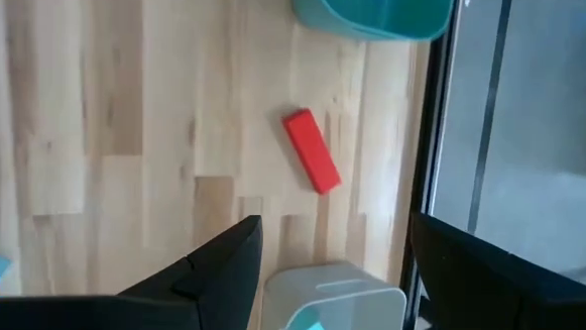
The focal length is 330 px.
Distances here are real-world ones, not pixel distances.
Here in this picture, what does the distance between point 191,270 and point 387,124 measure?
0.362m

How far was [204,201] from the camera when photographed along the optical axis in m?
0.322

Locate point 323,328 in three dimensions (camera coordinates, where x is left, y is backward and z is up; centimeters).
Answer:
(-3.8, -40.2, -20.5)

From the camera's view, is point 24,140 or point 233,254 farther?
point 24,140

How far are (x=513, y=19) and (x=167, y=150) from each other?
2063mm

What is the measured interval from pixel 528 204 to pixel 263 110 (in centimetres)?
228.9

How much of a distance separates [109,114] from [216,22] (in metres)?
0.122

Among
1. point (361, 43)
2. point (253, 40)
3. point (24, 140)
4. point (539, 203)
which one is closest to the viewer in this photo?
point (24, 140)

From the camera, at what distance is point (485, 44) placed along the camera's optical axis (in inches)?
64.74

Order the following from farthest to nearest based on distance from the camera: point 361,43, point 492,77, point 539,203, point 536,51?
point 539,203 > point 536,51 > point 492,77 > point 361,43

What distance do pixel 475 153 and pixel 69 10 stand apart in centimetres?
188.3

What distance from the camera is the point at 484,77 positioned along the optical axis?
1673 mm

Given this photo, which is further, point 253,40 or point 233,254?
point 253,40

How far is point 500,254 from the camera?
72mm

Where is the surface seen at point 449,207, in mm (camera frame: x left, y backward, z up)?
(-843, -1711, -228)

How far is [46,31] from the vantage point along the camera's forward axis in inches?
10.05

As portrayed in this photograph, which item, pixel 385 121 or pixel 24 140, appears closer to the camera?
pixel 24 140

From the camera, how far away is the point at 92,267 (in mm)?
292

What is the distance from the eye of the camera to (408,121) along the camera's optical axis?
1.340ft

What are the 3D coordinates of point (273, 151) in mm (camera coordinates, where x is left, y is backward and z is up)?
(19, -343, 13)

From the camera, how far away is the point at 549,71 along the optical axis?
6.203 feet

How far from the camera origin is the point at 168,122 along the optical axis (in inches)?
11.77

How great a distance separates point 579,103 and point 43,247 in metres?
2.802
